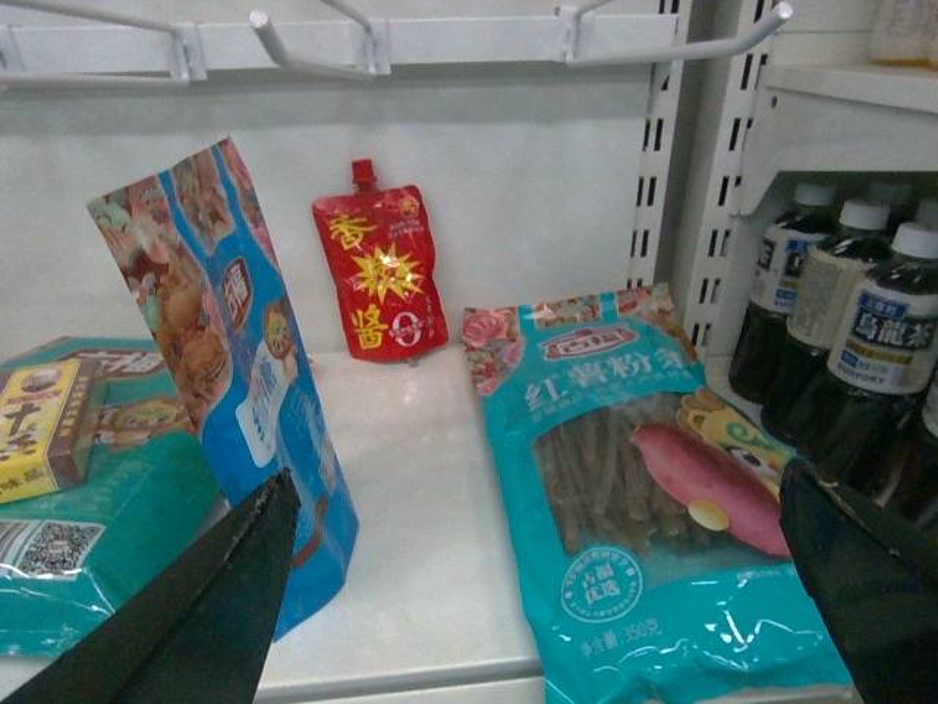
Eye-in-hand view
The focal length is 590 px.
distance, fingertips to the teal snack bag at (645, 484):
25.6 cm
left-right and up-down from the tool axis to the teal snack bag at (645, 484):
8.7 cm right / 15.8 cm down
